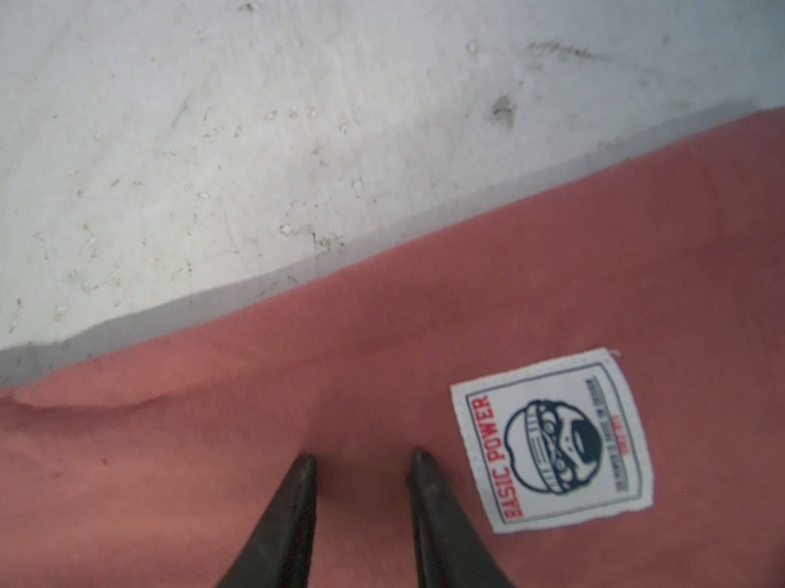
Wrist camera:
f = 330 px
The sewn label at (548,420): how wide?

42 millimeters wide.

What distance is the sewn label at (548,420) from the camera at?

Maybe 85 millimeters.

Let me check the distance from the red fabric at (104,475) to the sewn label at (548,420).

The distance is about 132 millimeters.

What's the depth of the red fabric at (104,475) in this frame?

That's 104 millimeters.

